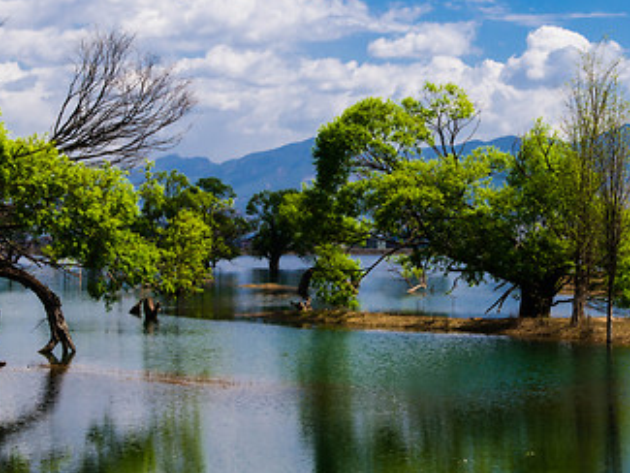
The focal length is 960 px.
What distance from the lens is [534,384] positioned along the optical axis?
42.3m

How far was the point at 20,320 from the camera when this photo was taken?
250 feet

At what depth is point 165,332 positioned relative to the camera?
224 ft

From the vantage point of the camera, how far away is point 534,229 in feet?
223

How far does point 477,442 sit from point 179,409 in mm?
11940

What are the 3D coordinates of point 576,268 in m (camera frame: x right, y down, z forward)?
(17.62, 2.15, 63.60)

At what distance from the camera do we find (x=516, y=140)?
69.0 m

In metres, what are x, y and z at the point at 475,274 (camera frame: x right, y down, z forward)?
(12.22, 2.87, 72.38)

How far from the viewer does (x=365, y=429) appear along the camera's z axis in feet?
107

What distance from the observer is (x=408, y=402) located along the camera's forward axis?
124 ft

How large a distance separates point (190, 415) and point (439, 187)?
39.2 m

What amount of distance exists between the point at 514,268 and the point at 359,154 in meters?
15.4

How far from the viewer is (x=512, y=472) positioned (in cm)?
2608

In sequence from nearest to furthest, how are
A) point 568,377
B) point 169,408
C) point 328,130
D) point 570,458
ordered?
point 570,458 < point 169,408 < point 568,377 < point 328,130

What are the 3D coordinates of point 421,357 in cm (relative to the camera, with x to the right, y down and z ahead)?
(590, 670, 5283)

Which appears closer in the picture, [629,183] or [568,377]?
[568,377]

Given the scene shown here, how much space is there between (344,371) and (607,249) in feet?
74.8

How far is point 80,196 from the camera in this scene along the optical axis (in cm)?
4659

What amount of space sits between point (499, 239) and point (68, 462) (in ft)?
149

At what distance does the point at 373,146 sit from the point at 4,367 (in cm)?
3502

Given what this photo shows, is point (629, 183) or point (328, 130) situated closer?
point (629, 183)

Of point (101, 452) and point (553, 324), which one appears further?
point (553, 324)

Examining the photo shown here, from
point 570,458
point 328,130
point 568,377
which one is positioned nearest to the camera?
point 570,458
